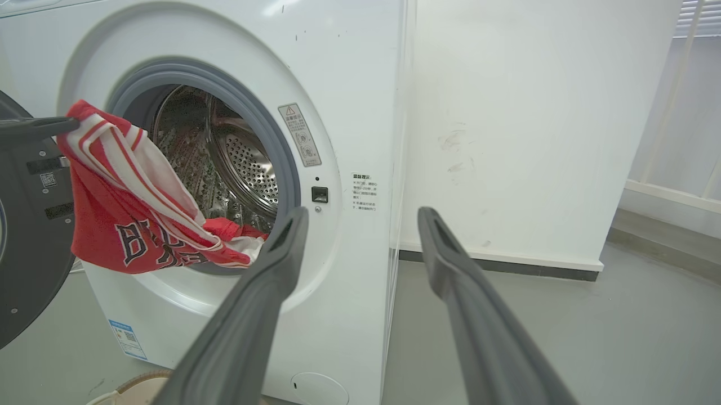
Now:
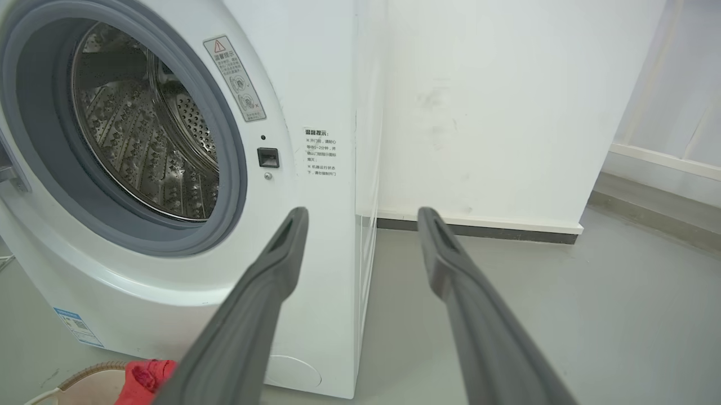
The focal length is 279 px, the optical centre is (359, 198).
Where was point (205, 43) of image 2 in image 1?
[279, 108]
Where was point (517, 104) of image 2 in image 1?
[532, 146]
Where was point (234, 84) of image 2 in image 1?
[298, 138]
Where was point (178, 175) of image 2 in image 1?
[223, 205]
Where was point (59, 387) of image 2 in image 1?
[117, 390]
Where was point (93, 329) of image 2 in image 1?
[140, 341]
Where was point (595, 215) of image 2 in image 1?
[616, 253]
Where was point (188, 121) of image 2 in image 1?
[234, 158]
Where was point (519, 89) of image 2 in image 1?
[533, 132]
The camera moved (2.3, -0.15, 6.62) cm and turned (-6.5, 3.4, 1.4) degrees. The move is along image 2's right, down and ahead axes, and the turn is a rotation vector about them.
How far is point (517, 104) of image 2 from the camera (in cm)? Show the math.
Same point in image 1: (532, 146)
Lens distortion: small
Corrected for the turn = (532, 146) rotated by (6.5, -3.4, -1.4) degrees = (513, 111)
Disparity in y = 111 - 104 = 7 px, too small to triangulate
Depth by eye ≈ 77.8 cm
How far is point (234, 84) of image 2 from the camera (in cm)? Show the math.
Same point in image 1: (298, 138)
Lens distortion: small
Corrected for the turn = (298, 138) rotated by (6.5, -3.4, -1.4) degrees = (276, 104)
Disparity in x = 276 - 234 = 42 px
Pixels from centre = 276 - 359 = -83 px
Depth = (focal length · move right - pixels from centre · move ahead) / disparity = (279 · 2.3 - (-83) · 6.62) / 42 = (641.7 - (-549.46)) / 42 = 1191.16 / 42 = 28.4 cm
